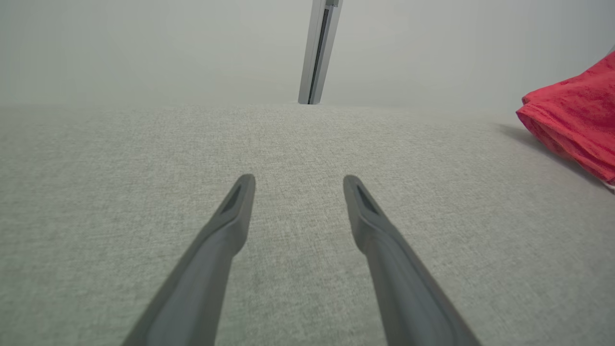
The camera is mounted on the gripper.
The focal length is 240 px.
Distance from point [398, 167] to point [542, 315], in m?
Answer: Close to 0.129 metres.
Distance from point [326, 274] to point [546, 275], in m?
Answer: Close to 0.146 metres.
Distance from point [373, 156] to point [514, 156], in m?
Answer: Close to 0.191 metres.
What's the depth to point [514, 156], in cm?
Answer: Roughly 27.0 centimetres from the viewpoint.
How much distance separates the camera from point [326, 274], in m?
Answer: It's 0.121 metres away.
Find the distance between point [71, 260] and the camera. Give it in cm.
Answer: It's 10.8 centimetres away.
